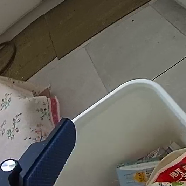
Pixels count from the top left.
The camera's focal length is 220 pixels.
**Which is closest to the camera between the surface at <144, 178> and the tiled floor near <149, 47>?**
The surface at <144, 178> is the nearer one.

**How far away from the viewer does the surface at <52, 5> sit?**
It's roughly 104.9 centimetres from the lens.

**How far does the camera sit from the surface at <59, 31>?**
It's roughly 93.3 centimetres from the lens.

**dist the surface at <144, 178> to the tiled floor near <149, 47>?**
Somewhere around 41.3 centimetres.

